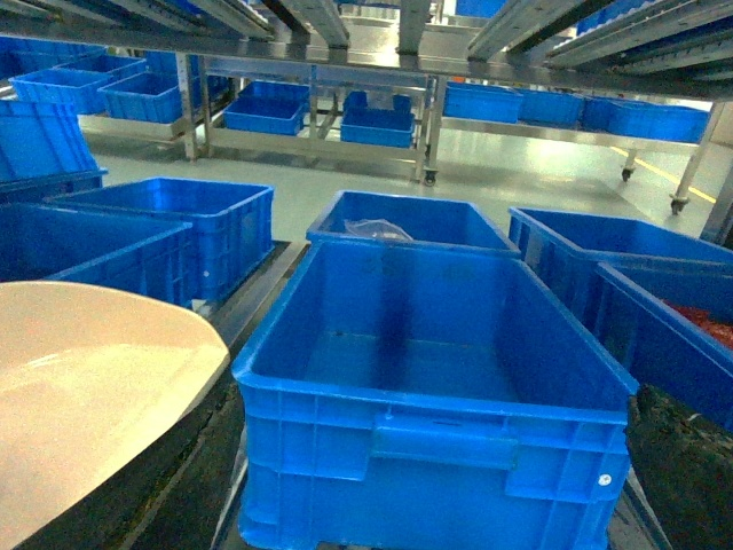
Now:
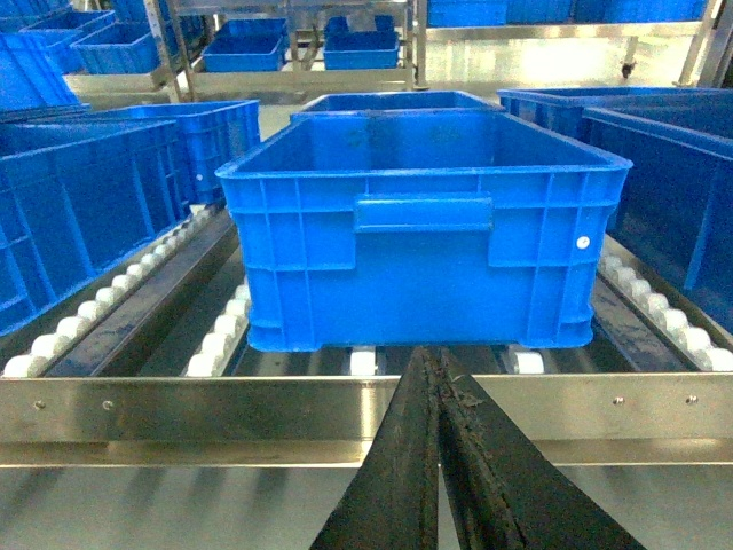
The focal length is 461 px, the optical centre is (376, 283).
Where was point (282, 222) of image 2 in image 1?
[294, 428]
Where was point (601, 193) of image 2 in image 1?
hidden
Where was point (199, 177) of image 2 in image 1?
[206, 273]
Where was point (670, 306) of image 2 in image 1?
hidden
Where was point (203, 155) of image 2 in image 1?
[213, 253]
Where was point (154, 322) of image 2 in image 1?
hidden
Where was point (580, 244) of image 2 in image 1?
[601, 481]
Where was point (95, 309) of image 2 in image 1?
hidden
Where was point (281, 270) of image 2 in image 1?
[286, 473]
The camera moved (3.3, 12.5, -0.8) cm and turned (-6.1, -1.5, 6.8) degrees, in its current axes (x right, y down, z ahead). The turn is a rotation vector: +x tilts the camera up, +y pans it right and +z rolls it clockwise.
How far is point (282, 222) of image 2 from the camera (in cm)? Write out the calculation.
In image 1: (294, 428)
Lens distortion: small
Without the rotation = (294, 428) rotated by (6.1, 1.5, -6.8) degrees = (323, 383)
Shift in y = 383 − 222 = 161 px
Pixels from centre = 383 − 283 = 100 px
Depth = (focal length × move down − pixels from centre × move ahead) ÷ shift = (461 × 12.5 − 100 × (-0.8)) ÷ 161 = (5762.5 − (-80)) ÷ 161 = 5842.5 ÷ 161 = 36.3 cm
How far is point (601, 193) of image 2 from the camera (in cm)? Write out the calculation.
In image 1: hidden, so can't triangulate
Depth by eye ≈ 34.8 cm
